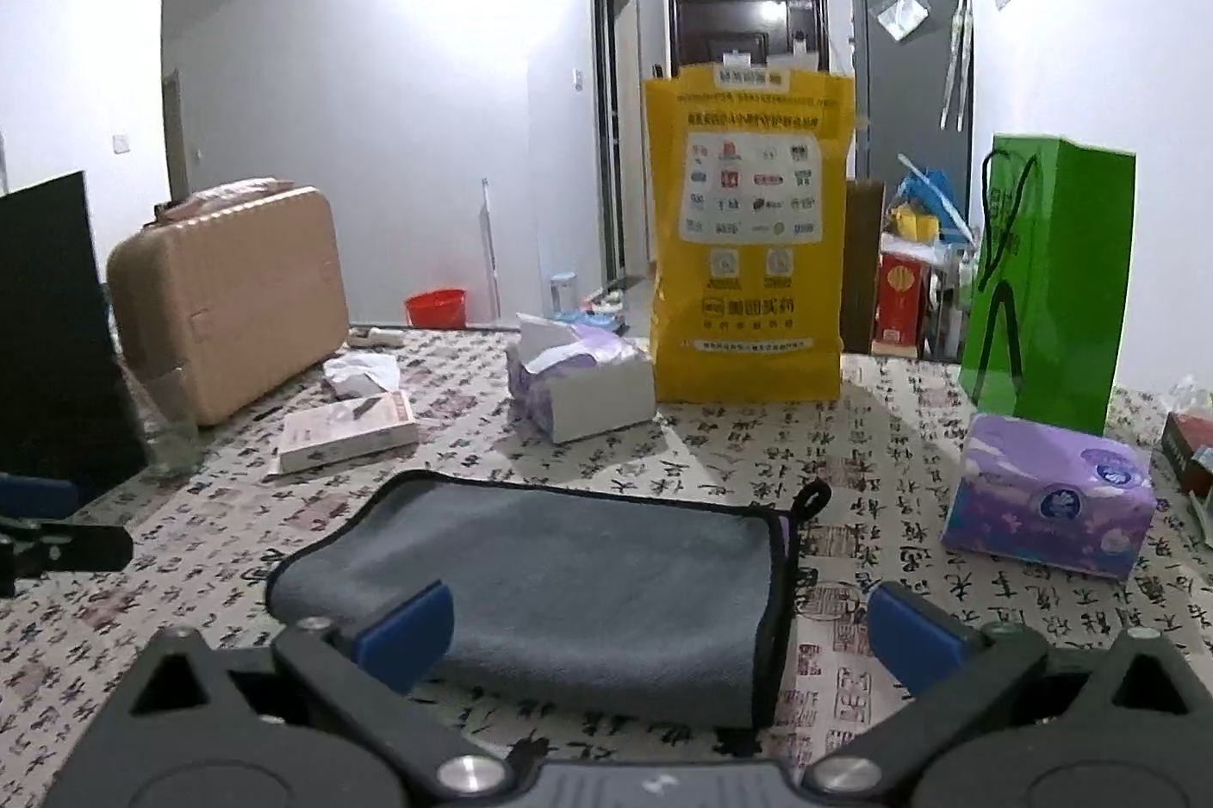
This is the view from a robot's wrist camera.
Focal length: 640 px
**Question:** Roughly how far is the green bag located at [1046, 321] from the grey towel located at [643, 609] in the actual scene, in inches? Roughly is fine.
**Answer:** They're about 16 in apart.

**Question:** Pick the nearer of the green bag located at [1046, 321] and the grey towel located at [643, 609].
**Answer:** That would be the grey towel.

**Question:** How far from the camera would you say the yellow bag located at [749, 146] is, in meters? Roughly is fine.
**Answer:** Its depth is about 0.47 m.

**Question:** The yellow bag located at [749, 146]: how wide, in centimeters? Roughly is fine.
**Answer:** Maybe 16 cm.

